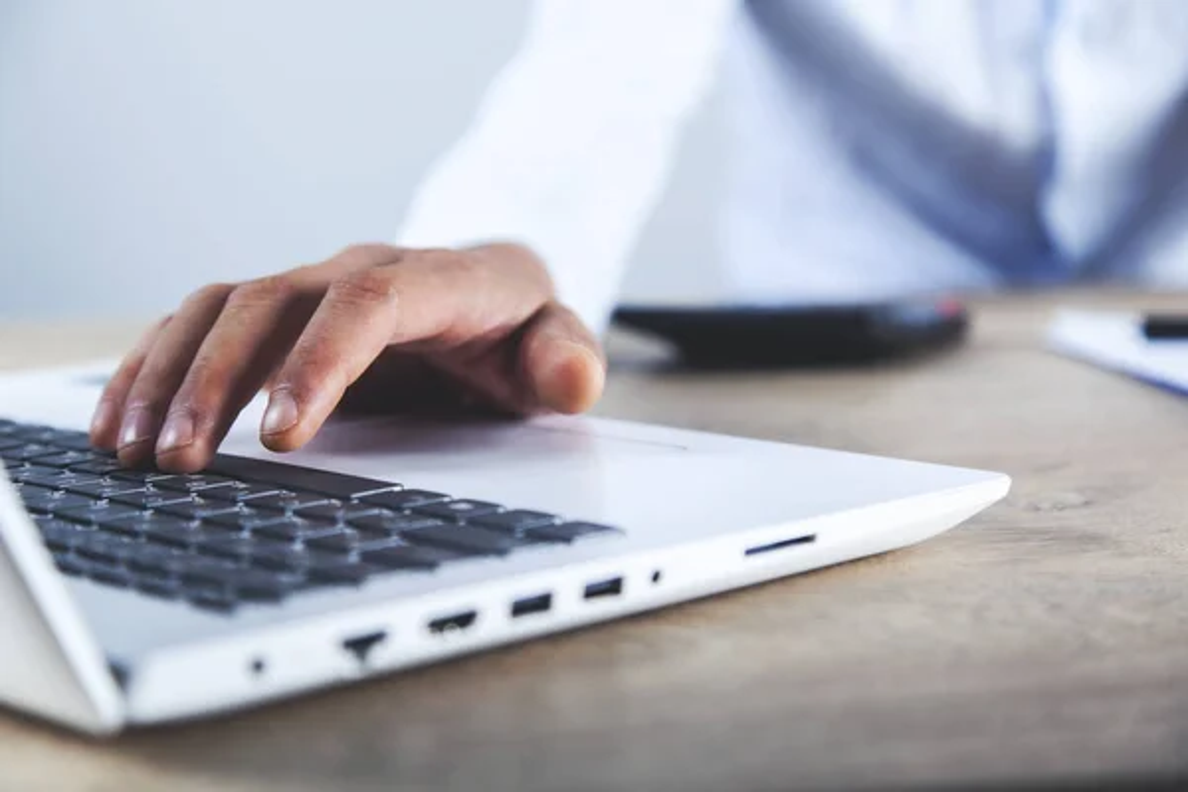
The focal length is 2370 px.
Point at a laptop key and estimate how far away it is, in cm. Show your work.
Pixel: (297, 478)
Endpoints: (210, 464), (398, 486)
Size in the image = √((398 - 210)² + (486 - 464)²) = 189 px
True size ≈ 6.3 cm
Depth = focal length · true size / size in the image = 2370 · 6.3 / 189 = 79.0 cm
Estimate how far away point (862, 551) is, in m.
0.756
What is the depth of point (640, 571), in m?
0.683
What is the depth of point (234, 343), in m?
0.892
